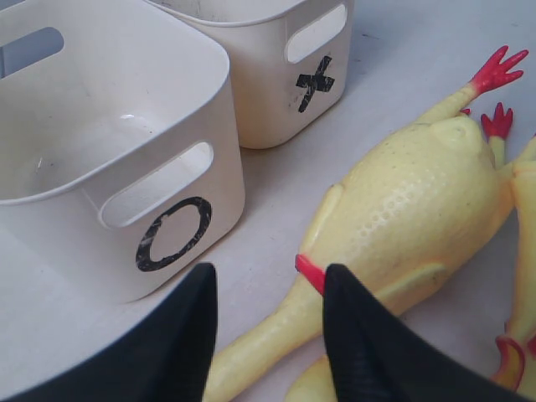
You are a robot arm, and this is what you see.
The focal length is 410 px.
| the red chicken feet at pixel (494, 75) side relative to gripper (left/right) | Right. |
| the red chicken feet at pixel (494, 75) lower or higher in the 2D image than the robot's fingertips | Higher. |
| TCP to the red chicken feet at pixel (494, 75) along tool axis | 21cm. |
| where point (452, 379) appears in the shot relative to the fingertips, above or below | Below. |
